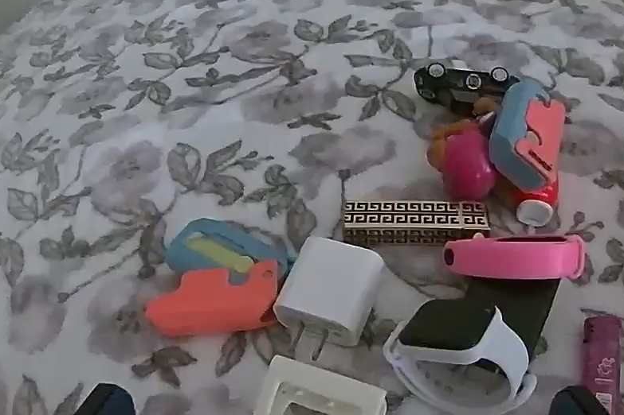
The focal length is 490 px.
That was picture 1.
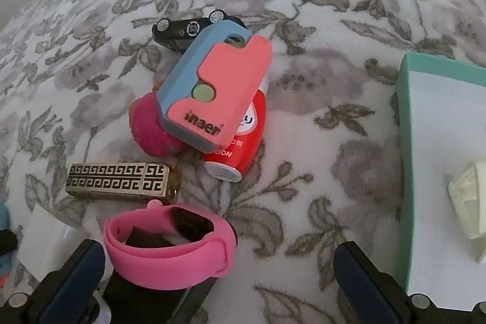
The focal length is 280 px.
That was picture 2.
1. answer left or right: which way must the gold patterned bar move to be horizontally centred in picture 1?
Left
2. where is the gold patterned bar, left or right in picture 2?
Left
